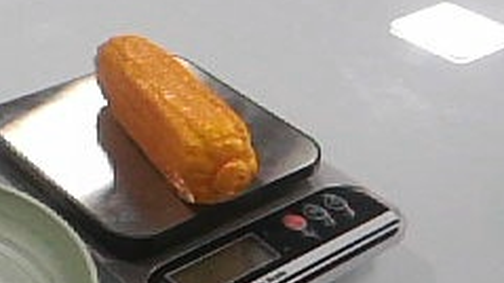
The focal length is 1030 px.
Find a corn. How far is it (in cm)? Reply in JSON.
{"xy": [188, 131], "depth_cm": 47.9}
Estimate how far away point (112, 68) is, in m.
0.537
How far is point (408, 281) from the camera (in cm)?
51.8
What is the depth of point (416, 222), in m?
0.559
